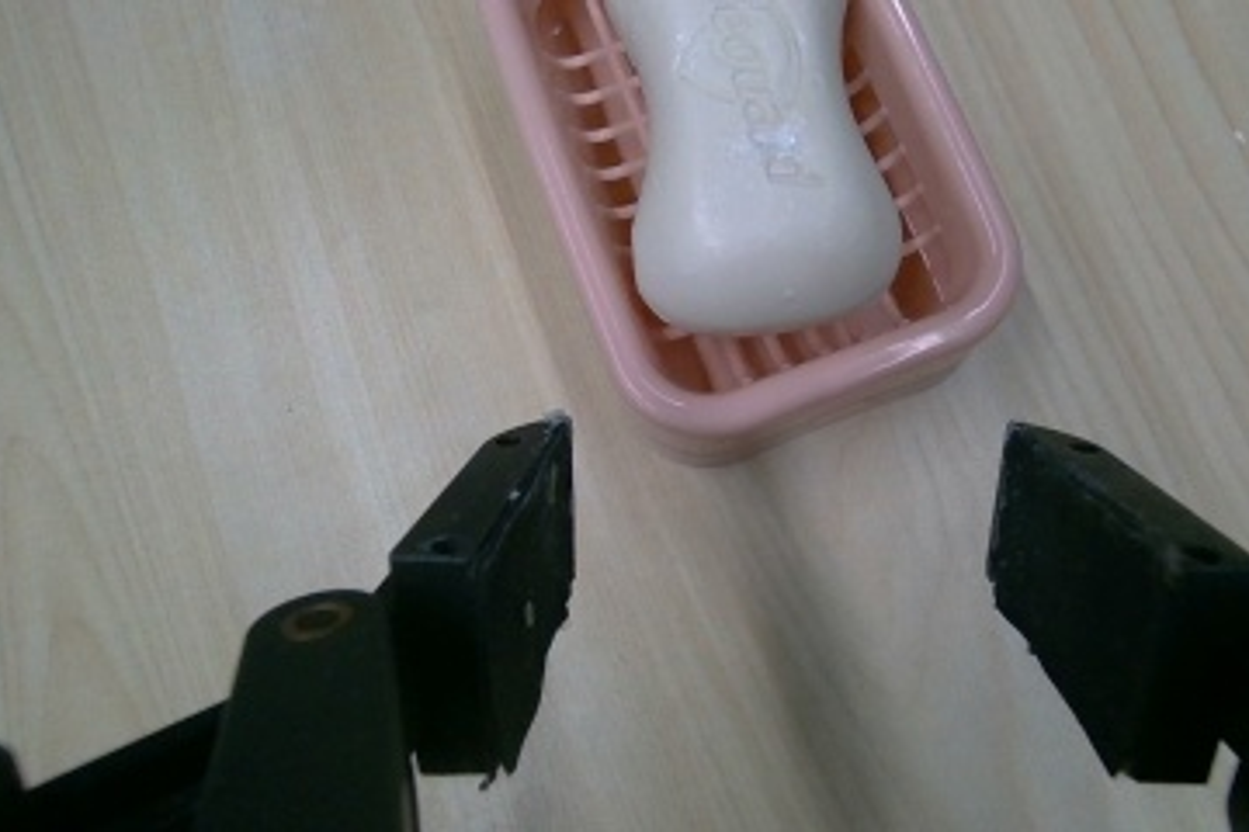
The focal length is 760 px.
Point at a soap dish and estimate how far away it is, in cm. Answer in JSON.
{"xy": [692, 369], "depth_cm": 15.8}
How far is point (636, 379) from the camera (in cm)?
14.2
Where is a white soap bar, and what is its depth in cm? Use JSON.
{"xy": [765, 220], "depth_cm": 13.2}
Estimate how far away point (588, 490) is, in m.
0.171
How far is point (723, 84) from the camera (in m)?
0.136
